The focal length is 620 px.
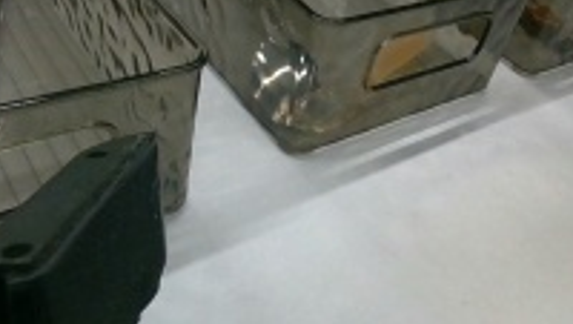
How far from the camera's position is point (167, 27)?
0.234 m

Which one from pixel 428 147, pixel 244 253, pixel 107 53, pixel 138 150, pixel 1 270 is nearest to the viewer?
pixel 1 270

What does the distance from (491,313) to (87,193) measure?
0.209 m

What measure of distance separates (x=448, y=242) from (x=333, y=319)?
6.9cm

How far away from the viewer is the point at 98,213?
0.253 ft

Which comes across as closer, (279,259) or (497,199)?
(279,259)

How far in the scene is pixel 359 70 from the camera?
278 mm

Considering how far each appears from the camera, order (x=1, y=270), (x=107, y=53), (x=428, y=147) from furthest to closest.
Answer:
1. (x=428, y=147)
2. (x=107, y=53)
3. (x=1, y=270)

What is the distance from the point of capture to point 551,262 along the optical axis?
0.274 m

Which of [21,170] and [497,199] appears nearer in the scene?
[21,170]

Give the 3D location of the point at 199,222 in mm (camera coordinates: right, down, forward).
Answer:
(-35, 24, 262)

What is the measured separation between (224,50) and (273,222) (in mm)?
100

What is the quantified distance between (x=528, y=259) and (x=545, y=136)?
10.0 cm

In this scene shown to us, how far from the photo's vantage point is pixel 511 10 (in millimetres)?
316

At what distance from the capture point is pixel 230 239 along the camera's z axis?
0.258 meters

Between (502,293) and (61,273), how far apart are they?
8.89 inches

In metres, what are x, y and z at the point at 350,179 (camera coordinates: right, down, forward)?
(0.031, 0.008, 0.293)

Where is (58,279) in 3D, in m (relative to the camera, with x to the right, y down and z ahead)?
(-0.023, 0.012, 0.068)

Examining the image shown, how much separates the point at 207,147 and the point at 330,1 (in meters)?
0.169

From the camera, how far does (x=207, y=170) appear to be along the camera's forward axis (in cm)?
28.3

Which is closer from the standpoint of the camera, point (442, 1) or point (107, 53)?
point (442, 1)

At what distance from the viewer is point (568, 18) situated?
1.181ft

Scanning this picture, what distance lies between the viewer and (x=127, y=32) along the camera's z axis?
0.888ft
